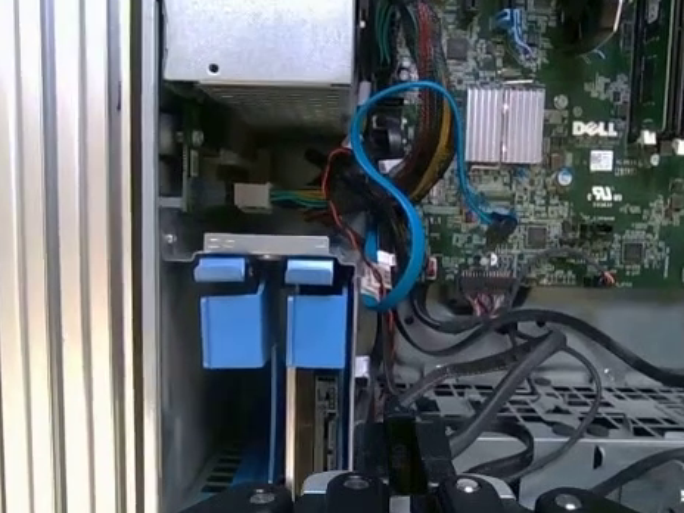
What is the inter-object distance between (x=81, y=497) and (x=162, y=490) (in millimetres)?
211

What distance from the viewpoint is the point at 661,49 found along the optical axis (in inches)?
12.14

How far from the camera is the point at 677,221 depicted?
1.107ft

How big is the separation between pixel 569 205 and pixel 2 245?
0.346m

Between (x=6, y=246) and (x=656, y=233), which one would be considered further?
(x=6, y=246)

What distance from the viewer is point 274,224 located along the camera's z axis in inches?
11.08

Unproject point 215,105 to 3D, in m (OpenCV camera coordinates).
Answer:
(-0.049, -0.059, 0.230)

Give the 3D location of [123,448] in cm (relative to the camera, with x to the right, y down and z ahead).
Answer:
(-14.2, 12.5, 37.6)

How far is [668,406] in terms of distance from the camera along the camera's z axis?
315 millimetres

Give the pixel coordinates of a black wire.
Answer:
[404, 454]

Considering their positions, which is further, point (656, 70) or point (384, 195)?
point (656, 70)

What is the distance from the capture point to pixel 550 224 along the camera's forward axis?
0.338m

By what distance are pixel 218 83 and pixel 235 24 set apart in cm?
1.9

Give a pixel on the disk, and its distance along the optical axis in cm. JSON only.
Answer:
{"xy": [304, 422], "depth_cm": 21.6}

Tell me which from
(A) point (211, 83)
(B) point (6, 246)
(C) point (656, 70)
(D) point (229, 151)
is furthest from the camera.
(B) point (6, 246)

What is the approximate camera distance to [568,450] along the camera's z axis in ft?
0.870

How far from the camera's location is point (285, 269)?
21.7cm

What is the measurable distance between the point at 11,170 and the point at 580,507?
0.371 m

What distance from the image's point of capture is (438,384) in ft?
1.092
